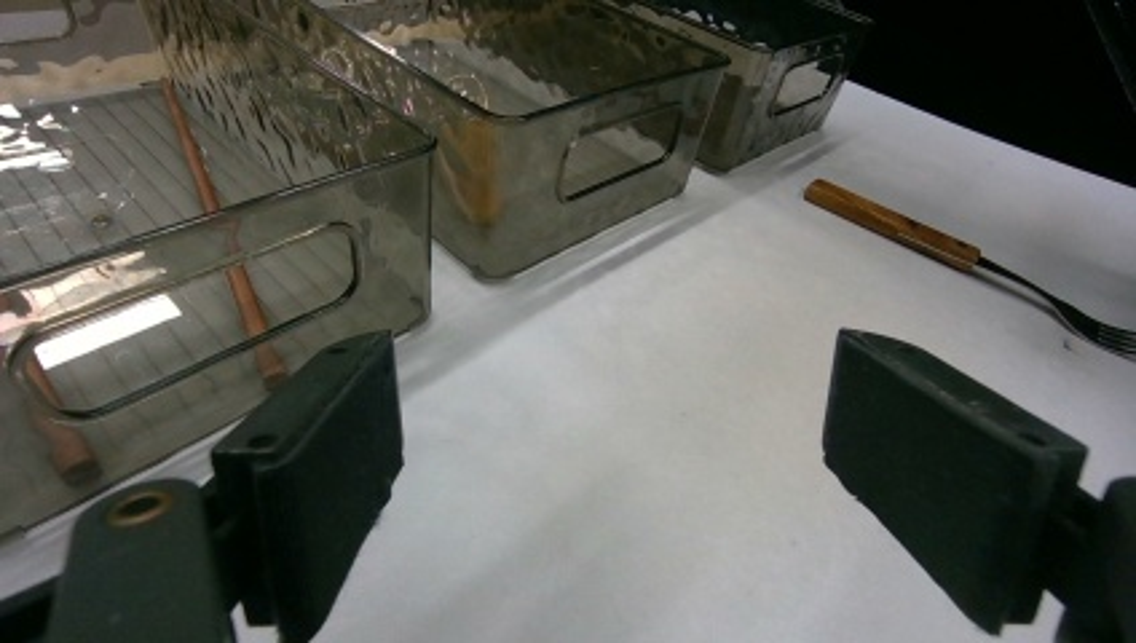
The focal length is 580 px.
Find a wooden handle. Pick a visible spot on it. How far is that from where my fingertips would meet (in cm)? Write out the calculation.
Where the fingertips would meet: pixel (617, 360), depth ≈ 11.4 cm
Wooden handle: pixel (826, 194), depth ≈ 34.4 cm
Forward = object depth - fingertip depth = 34.4 - 11.4 = 23.0 cm
Right of the fingertips ≈ 14.4 cm
Down from the fingertips ≈ -8.4 cm
Straight-line distance = √(forward² + right² + down²) = √(23.0² + 14.4² + (-8.4)²) = 28.4 cm
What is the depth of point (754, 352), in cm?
25.0
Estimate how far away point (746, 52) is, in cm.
31.4
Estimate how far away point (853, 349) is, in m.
0.090
